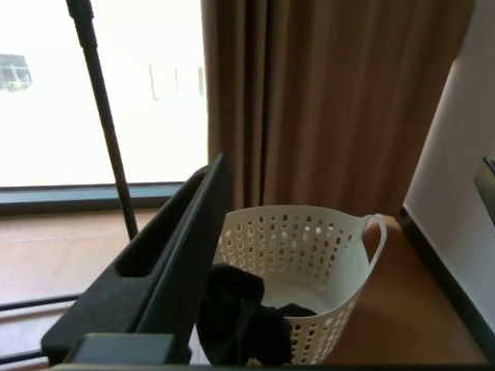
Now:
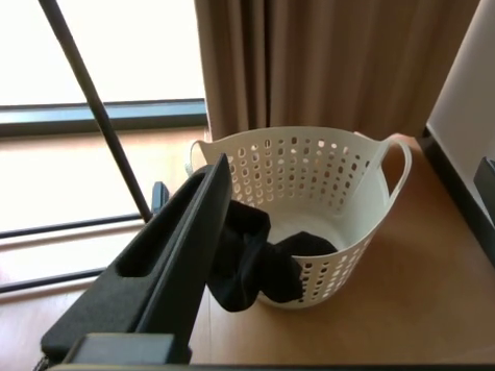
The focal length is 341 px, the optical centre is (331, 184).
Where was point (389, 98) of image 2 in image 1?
[369, 182]
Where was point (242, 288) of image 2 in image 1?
[237, 346]
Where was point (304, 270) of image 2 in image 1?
[294, 332]
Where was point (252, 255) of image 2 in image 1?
[248, 316]
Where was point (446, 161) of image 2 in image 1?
[422, 237]
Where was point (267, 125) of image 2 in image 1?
[260, 205]
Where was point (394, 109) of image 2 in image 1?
[374, 192]
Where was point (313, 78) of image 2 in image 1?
[302, 165]
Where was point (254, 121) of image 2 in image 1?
[250, 201]
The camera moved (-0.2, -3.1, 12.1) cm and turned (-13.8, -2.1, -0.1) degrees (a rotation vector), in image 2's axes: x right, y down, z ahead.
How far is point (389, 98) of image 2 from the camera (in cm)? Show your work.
In image 1: (369, 182)
Lens distortion: small
Corrected for the turn = (369, 182) rotated by (13.8, 2.1, 0.1) degrees = (383, 98)
Disparity in x = 383 - 389 = -6 px, too small to triangulate
Estimated depth ≈ 118.1 cm
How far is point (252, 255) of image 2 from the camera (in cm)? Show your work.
In image 1: (248, 316)
Lens distortion: small
Corrected for the turn = (248, 316) rotated by (13.8, 2.1, 0.1) degrees = (266, 227)
Disparity in y = 227 - 255 = -28 px
Pixels from centre = 227 - 184 = 43 px
Depth = (focal length × move down - pixels from centre × move ahead) / disparity = (341 × (-3.1) - 43 × 12.1) / (-28) = (-1057.1 - 520.3) / (-28) = -1577.4 / (-28) = 56.3 cm
